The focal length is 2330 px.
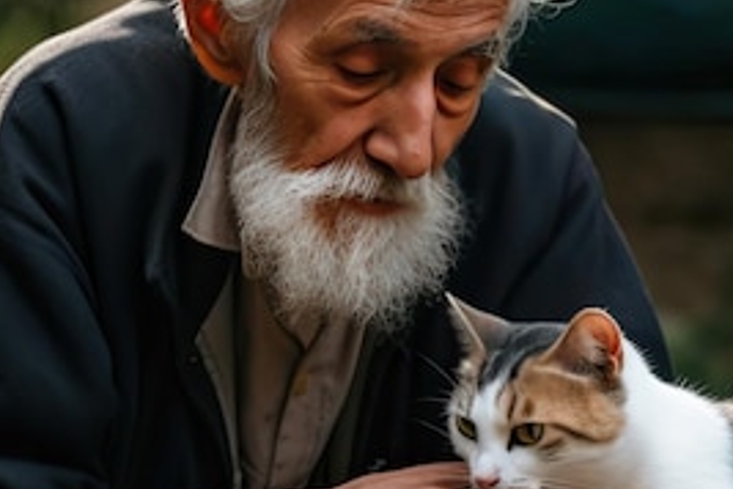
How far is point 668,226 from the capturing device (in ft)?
21.2

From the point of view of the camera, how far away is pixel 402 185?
3056mm

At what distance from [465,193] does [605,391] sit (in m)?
0.59

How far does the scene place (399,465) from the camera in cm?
321

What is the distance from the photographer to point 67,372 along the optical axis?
2.99 m

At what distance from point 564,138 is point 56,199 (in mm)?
766

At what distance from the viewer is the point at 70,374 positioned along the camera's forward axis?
2987mm

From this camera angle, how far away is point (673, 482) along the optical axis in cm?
279

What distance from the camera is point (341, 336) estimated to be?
3.21 metres

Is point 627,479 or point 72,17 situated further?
point 72,17

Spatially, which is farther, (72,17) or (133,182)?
(72,17)

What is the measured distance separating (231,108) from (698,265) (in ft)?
11.4

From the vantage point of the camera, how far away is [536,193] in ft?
10.8

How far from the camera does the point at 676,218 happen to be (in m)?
6.42

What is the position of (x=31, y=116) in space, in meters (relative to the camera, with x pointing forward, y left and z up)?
(3.07, 0.44, 0.17)

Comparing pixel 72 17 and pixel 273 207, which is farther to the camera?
pixel 72 17

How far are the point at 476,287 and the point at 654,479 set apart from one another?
0.58 metres

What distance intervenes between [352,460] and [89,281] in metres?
0.45

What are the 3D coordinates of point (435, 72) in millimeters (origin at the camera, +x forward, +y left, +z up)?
(2975, -88, 219)

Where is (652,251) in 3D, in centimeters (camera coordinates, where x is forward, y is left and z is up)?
(650, -80, -2)

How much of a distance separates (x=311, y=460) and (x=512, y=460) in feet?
1.70
